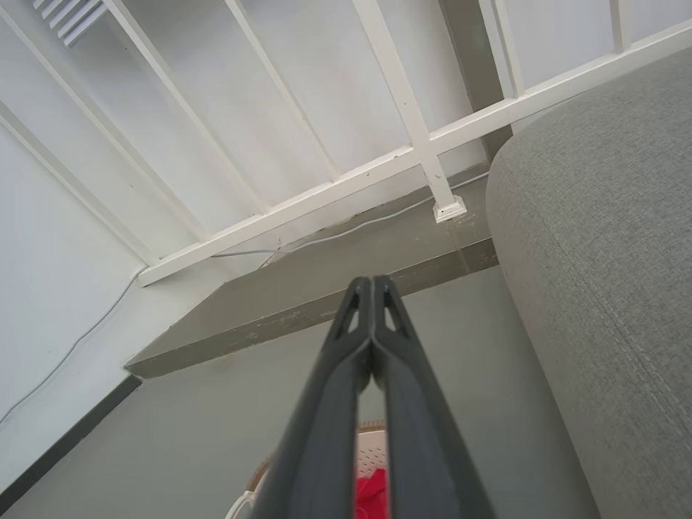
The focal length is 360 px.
Which one is closer to the lens, the spot at pixel column 530, row 33 or the spot at pixel column 6, row 493, in this image?
Closer: the spot at pixel column 530, row 33
Which one is closer to the lens, the spot at pixel column 21, row 83 or the spot at pixel column 124, row 81, in this image?
Closer: the spot at pixel column 21, row 83
Next, the distance between the spot at pixel column 376, row 70 and the spot at pixel column 530, row 33. Use cm. A rough figure will do.
It comes to 36 centimetres.
How far away from the viewer does the spot at pixel column 265, row 360 sit? Use cm. A rough figure will do.
I'd estimate 85 centimetres.
What's the distance to the spot at pixel column 52, row 119 from the camera position? Use cm. A rough figure will do.
I'd say 81 centimetres.
